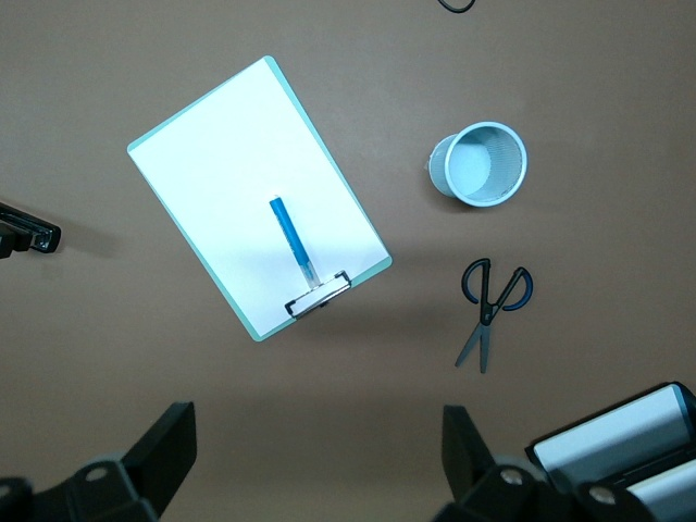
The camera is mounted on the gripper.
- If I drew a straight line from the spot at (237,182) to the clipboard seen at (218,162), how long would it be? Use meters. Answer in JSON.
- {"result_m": 0.035}
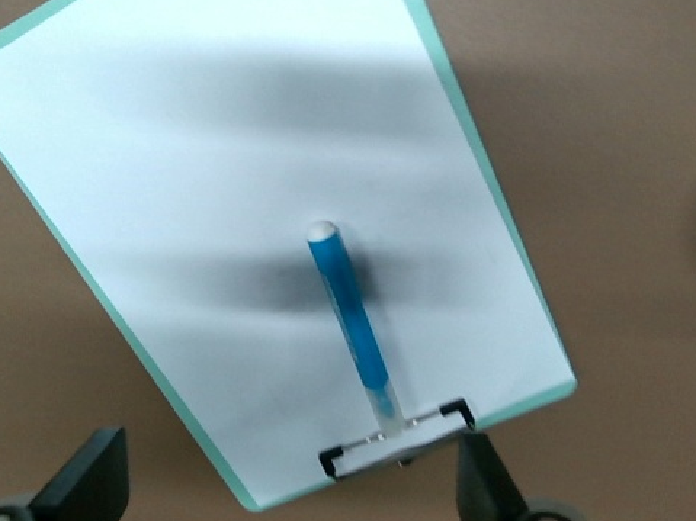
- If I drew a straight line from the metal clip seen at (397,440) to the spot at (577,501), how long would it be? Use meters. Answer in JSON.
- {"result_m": 0.128}
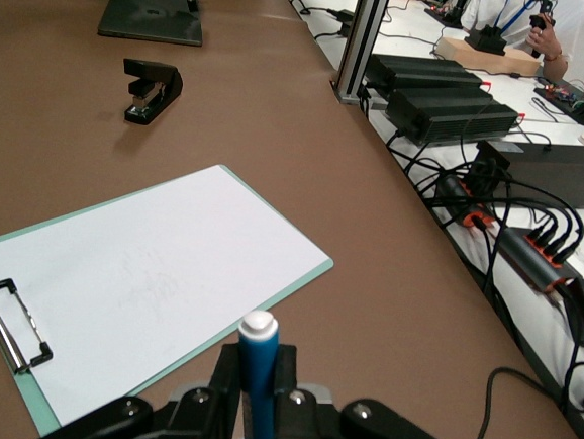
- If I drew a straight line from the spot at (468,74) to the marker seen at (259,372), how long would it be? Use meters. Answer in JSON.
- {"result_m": 0.971}
